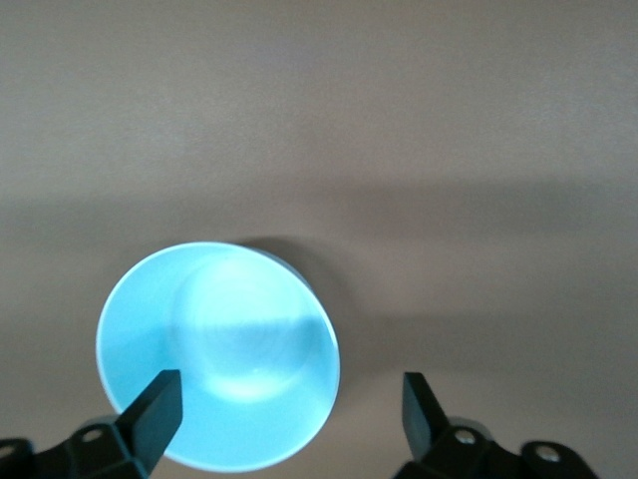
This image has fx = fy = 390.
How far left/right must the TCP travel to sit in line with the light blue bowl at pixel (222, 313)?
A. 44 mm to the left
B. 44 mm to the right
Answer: A. 44 mm to the left
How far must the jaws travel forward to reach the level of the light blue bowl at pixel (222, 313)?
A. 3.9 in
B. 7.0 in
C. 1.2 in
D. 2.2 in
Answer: D. 2.2 in
